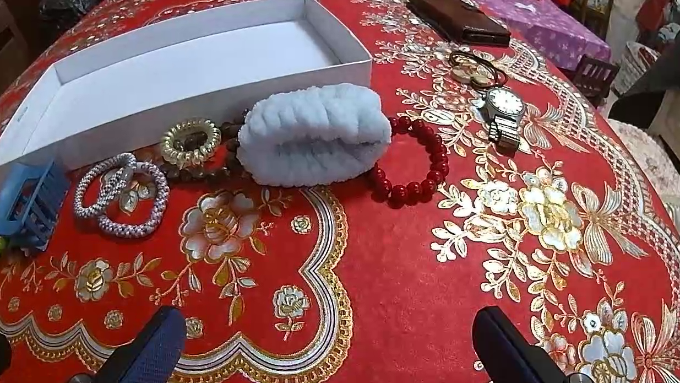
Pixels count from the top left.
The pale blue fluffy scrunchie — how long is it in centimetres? 7.9 cm
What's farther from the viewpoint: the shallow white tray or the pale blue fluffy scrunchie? the shallow white tray
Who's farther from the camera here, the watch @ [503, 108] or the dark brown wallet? the dark brown wallet
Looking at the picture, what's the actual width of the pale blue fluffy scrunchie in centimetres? 5.3 cm
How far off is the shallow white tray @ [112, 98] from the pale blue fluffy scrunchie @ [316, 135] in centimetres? 24.2 cm
